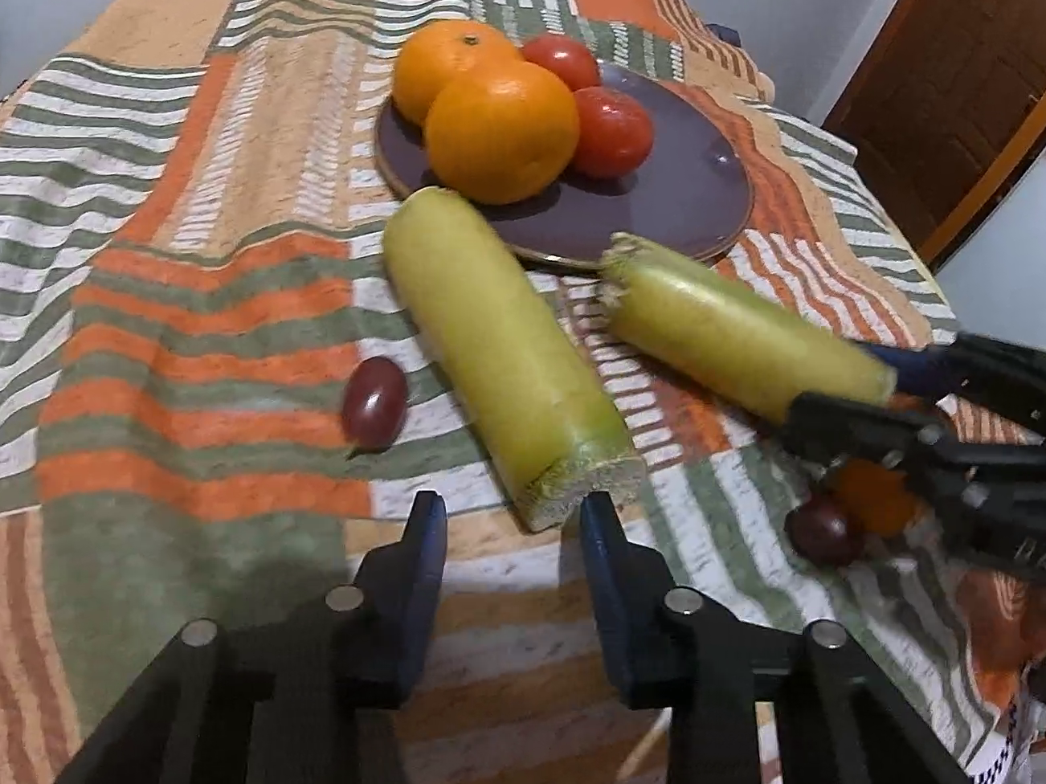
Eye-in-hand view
1. Is the dark grape at [373, 402] under 3 cm across? Reply YES or NO.
YES
2. Seen from the camera, does the purple plate at [673, 200] appear farther or closer than the dark grape at [373, 402]?
farther
3. Keeping the purple plate at [673, 200] where it is, which way must the striped patchwork cloth at [192, 266] be moved to reach it, right or left?
right
4. To bring the striped patchwork cloth at [192, 266] to the dark grape at [373, 402], is the motion to the right or to the left in the image?
right
5. Which vertical direction in the frame gets the dark grape at [373, 402] over to the striped patchwork cloth at [192, 266]?
up
6. To reach the dark grape at [373, 402], which vertical direction in the picture must the purple plate at [673, 200] travel?
down
